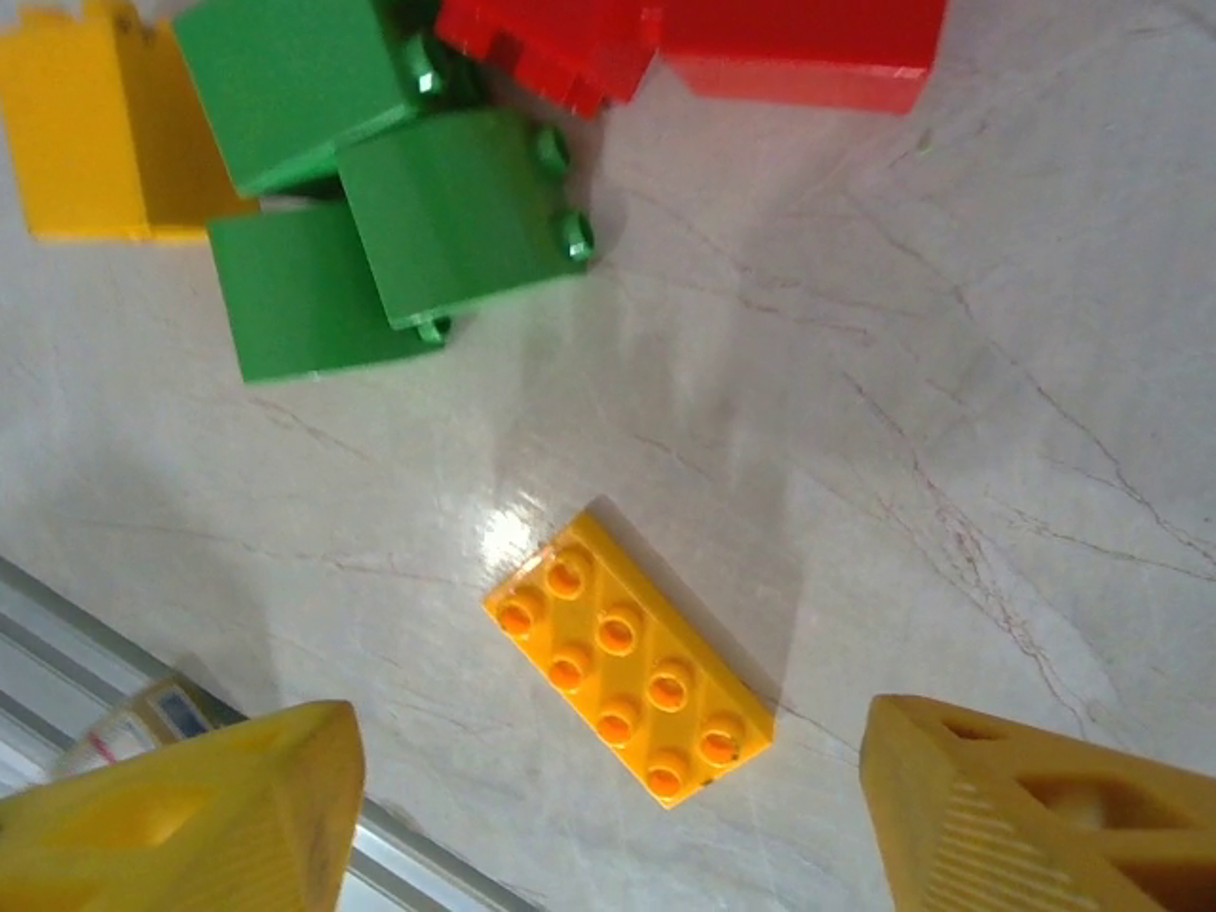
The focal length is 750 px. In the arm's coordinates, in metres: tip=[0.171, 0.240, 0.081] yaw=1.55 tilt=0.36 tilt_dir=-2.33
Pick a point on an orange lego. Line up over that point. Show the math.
Orange lego: pixel (629, 679)
Spot straight below the gripper: (698, 550)
Error right in the image ~ -0.013 m
Error up in the image ~ -0.027 m
Image right, in the arm's axes = (cos(yaw), sin(yaw)) = (cos(1.55), sin(1.55)) = (0.021, 1.000)
Image up, in the arm's axes = (-sin(yaw), cos(yaw)) = (-1.000, 0.021)
Move = error right * image right + error up * image up = -0.013 * (0.021, 1.000) + (-0.027) * (-1.000, 0.021) = (0.027, -0.014) m
Target = tip + move = (0.171, 0.240) + (0.027, -0.014) = (0.198, 0.226) m
Distance to move = sqrt(0.027**2 + (-0.014)**2) = 0.030 m
Already lined up (within 0.02 m)? 0.030 >= 0.02, so no
